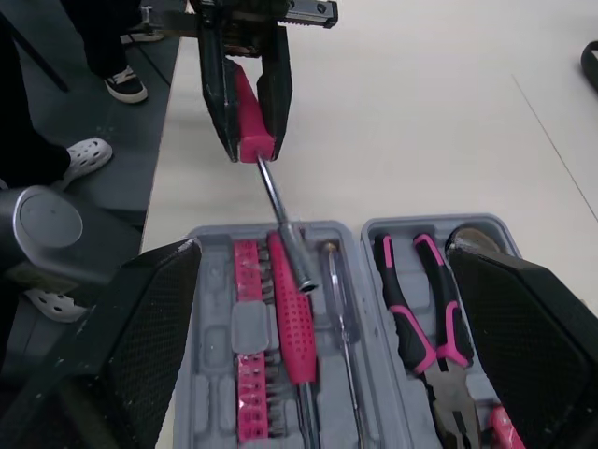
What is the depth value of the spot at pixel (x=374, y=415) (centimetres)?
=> 20.3 centimetres
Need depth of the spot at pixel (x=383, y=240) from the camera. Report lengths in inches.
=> 10.4 inches
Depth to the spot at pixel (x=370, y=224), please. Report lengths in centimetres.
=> 26.8 centimetres
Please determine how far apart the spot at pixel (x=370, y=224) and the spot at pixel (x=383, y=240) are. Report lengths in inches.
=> 0.6 inches
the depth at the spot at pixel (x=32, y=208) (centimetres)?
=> 31.9 centimetres
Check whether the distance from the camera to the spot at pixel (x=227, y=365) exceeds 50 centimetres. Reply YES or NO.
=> NO
